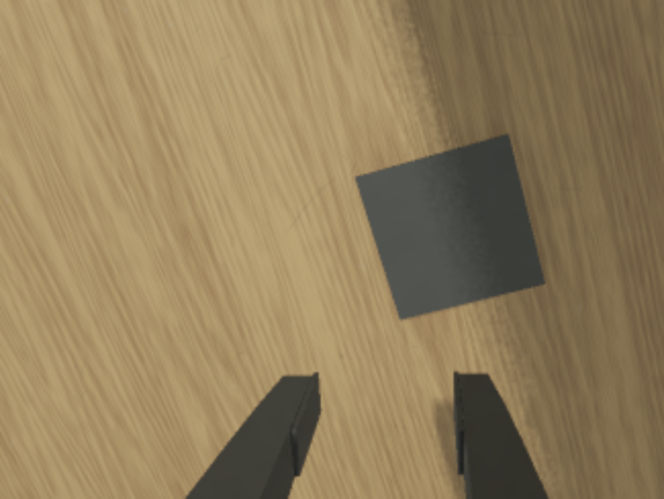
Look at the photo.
Prompt: distance camera the tile at (x=452, y=228)
(in centimetres) Digits only.
Response: 23.2

Prompt: distance camera the spot at pixel (x=354, y=305)
(in centimetres) Digits only.
Response: 25.2

Prompt: distance camera the spot at pixel (x=546, y=74)
(in centimetres) Digits only.
Response: 21.2

Prompt: distance camera the spot at pixel (x=152, y=295)
(in centimetres) Digits only.
Response: 26.9

Prompt: distance camera the spot at pixel (x=662, y=166)
(in centimetres) Digits only.
Response: 21.1

